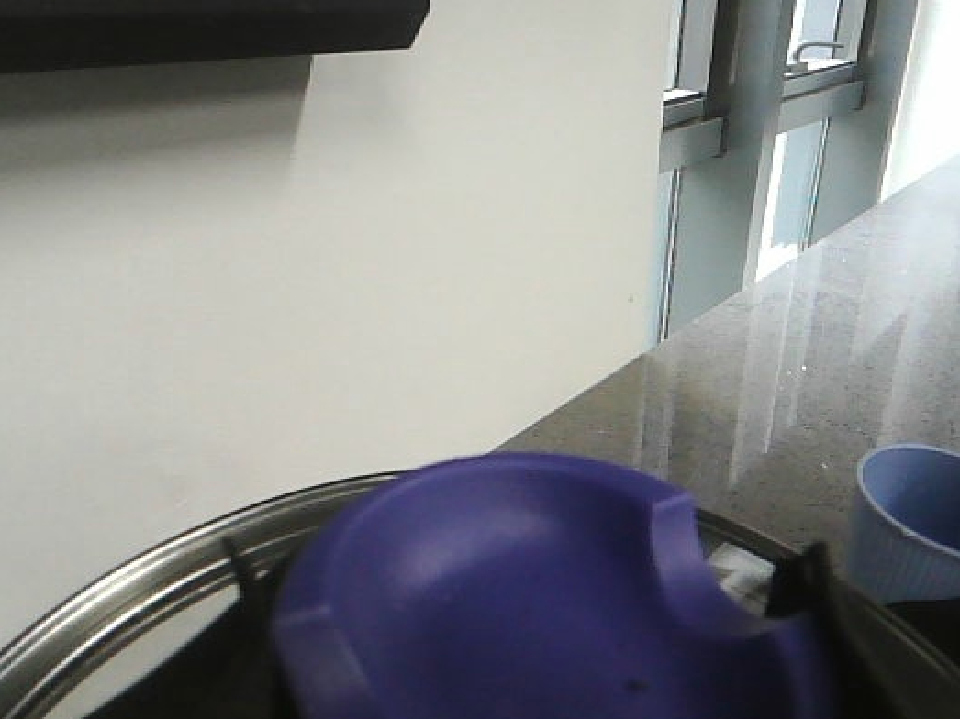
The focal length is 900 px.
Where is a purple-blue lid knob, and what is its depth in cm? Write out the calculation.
Position in the image: (555, 659)
Endpoints: (274, 643), (817, 643)
Span in the image = 817 − 274 = 543 px
True span ≈ 5.4 cm
Depth = focal length × true span / span in the image = 900 × 5.4 / 543 = 9.0 cm
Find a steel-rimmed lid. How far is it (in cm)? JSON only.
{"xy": [78, 624], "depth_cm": 17.3}
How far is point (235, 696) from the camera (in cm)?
8.5
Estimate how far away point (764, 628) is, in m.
0.094
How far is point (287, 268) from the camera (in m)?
0.470
